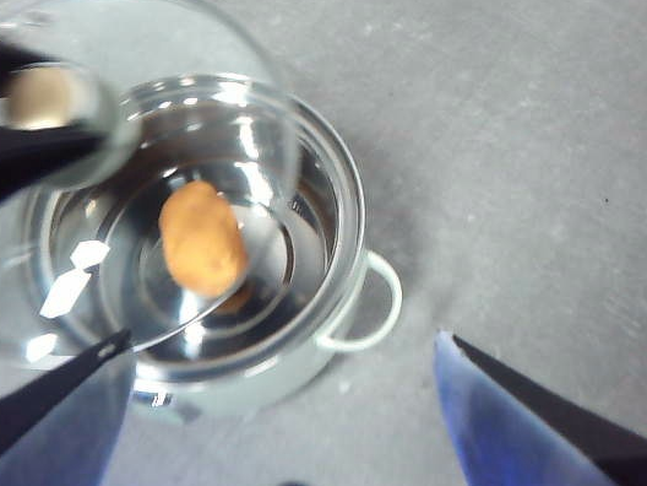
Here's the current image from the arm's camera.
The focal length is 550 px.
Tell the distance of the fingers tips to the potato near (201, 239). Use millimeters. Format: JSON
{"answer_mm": 279}
